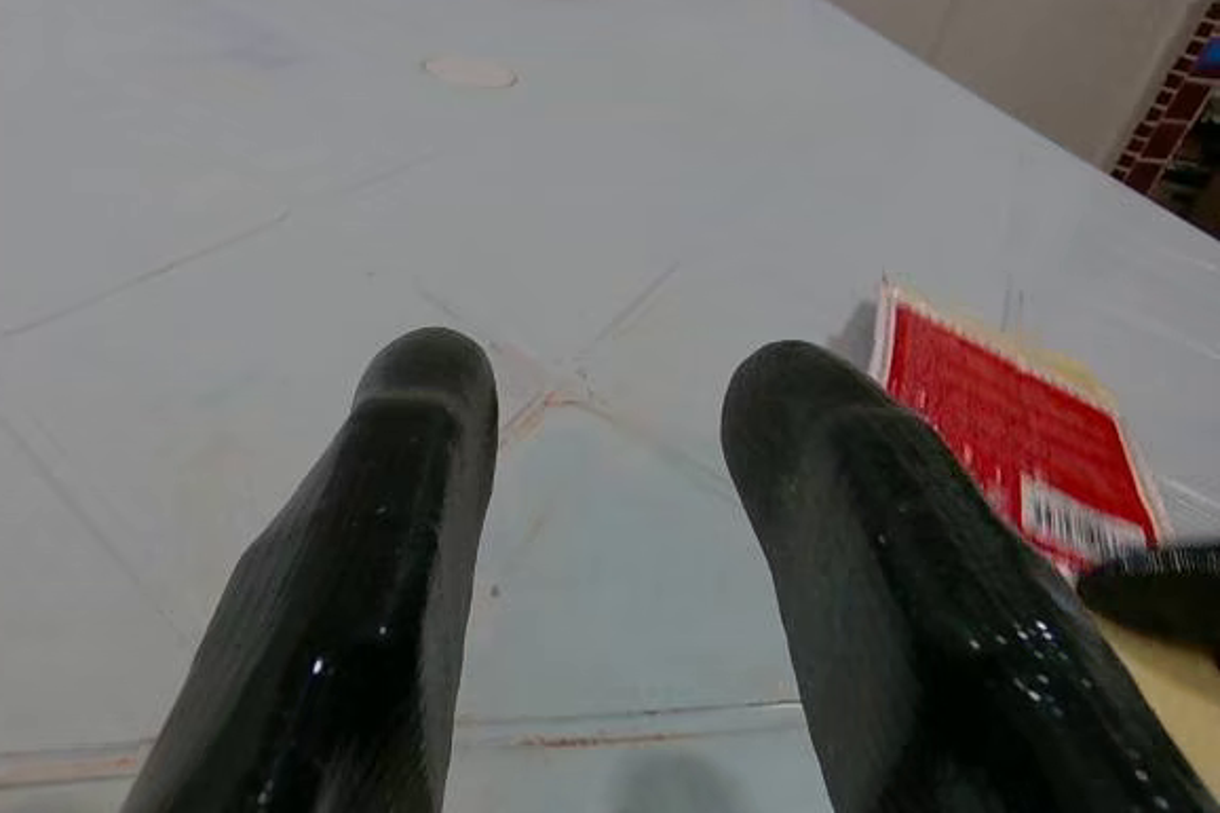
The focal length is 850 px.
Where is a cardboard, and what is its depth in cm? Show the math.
Position in the image: (1009, 425)
Opposite edges: (898, 286), (1136, 543)
Apparent span = √((1136 - 898)² + (543 - 286)²) = 350 px
Actual span ≈ 10.4 cm
Distance from the camera = focal length · actual span / apparent span = 850 · 10.4 / 350 = 25.3 cm
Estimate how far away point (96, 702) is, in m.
0.135
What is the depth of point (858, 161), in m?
0.434
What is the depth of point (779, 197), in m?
0.370
